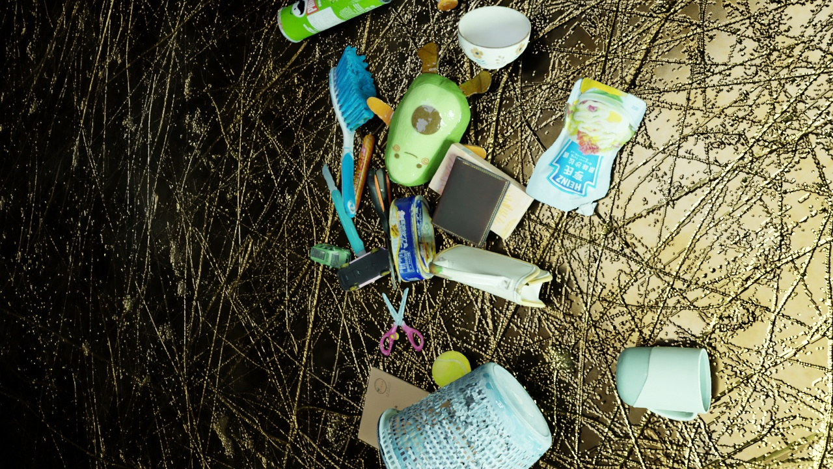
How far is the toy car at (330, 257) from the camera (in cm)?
117.4
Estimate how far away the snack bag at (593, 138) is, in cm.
87.9
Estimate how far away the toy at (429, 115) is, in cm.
100.8
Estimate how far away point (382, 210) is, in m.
1.034
